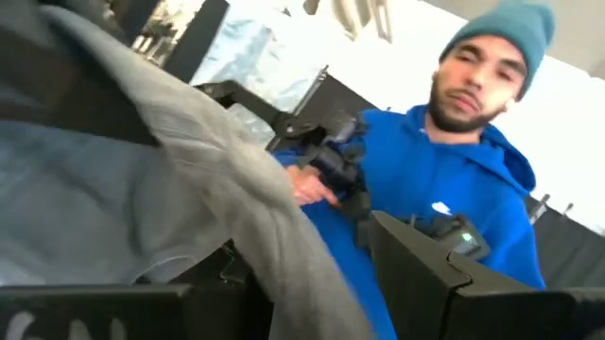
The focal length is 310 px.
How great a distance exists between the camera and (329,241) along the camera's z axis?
73.6 cm

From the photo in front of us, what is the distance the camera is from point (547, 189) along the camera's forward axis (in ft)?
7.017

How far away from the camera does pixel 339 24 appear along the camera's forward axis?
11.298ft

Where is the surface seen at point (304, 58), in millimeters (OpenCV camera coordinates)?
(2, -901, 2399)

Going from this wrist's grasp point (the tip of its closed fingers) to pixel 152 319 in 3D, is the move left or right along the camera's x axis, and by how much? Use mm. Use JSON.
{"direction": "left", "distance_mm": 27}

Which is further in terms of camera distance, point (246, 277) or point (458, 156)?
point (458, 156)

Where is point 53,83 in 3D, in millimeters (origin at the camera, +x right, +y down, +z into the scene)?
(-79, -28, 95)

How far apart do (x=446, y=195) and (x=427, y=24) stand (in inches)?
116.88

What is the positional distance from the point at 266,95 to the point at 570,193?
227.9 cm

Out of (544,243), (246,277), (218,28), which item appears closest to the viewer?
(246,277)

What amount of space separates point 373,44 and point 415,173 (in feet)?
9.745

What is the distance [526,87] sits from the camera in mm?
659

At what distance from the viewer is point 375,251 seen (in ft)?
0.317

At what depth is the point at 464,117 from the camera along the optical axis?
696mm

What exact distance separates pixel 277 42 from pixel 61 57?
8.372 ft

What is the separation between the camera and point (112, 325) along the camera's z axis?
0.035 metres

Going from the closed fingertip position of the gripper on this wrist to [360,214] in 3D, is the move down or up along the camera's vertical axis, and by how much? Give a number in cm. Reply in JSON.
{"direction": "down", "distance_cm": 7.2}

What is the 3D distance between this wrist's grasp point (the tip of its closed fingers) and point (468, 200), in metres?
0.691

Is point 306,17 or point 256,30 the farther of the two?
point 306,17

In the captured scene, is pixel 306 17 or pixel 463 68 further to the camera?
pixel 306 17

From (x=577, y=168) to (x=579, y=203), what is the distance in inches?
9.96

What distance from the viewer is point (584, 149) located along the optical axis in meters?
2.149

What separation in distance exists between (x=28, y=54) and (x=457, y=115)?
0.755m

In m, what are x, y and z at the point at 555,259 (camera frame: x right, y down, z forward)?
(1.633, 0.564, 1.971)

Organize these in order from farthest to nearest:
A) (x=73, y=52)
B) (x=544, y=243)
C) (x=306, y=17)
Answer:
1. (x=306, y=17)
2. (x=544, y=243)
3. (x=73, y=52)

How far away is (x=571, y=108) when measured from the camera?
2.272m

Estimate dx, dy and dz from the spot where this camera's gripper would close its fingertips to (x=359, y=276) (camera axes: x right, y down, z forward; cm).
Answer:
(11.4, 21.5, 58.0)
